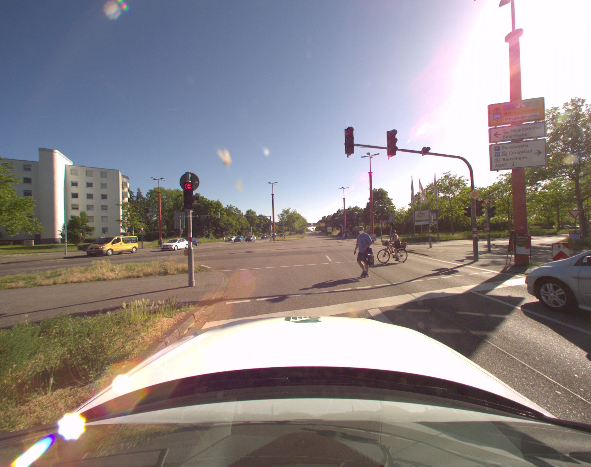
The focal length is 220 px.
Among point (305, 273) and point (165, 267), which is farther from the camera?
point (165, 267)

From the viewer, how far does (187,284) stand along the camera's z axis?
7.09 metres

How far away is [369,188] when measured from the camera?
105ft

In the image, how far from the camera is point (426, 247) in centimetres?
1973

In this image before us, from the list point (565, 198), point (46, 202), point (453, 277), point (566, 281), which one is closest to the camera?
point (566, 281)

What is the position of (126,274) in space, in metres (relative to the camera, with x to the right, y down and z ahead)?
(-6.93, 1.68, 8.85)

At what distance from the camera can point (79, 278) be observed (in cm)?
838

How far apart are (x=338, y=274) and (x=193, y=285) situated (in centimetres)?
496

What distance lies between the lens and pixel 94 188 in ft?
179

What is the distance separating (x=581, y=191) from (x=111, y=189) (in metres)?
85.2

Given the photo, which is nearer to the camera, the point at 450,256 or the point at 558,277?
the point at 558,277

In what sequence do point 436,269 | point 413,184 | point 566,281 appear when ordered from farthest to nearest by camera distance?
point 413,184 > point 436,269 > point 566,281

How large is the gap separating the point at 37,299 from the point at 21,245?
58681 mm

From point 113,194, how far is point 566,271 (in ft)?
245

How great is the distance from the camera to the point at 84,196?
53.6m

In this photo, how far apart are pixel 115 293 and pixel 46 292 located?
8.23 feet

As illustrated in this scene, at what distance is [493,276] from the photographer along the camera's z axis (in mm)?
7610

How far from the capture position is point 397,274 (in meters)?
8.15

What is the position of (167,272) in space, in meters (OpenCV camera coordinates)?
(-5.65, 1.70, 9.48)

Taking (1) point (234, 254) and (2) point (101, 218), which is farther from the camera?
(2) point (101, 218)

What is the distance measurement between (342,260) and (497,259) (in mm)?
7842

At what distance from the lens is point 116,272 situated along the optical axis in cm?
927

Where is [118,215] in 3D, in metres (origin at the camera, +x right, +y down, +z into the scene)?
(-46.62, -4.15, 56.84)
